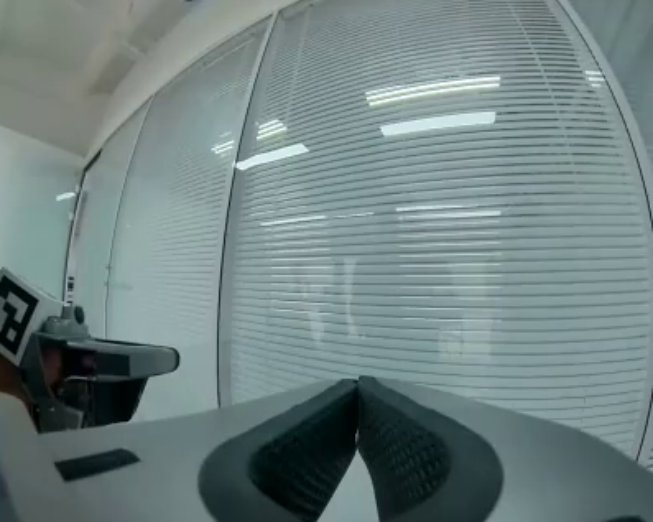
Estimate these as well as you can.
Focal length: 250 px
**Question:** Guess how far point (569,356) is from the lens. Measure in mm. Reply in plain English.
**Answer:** Point (569,356) is at a depth of 308 mm.

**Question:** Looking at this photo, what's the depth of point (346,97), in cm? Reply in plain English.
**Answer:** Point (346,97) sits 61.8 cm from the camera.

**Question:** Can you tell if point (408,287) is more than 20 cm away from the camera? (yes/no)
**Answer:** yes

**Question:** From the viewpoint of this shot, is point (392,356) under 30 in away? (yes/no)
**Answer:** yes

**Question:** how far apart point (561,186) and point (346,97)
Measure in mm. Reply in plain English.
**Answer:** The Euclidean distance from point (561,186) to point (346,97) measures 579 mm.

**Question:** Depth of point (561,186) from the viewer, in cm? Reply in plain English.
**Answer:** The camera is separated from point (561,186) by 34.2 cm.

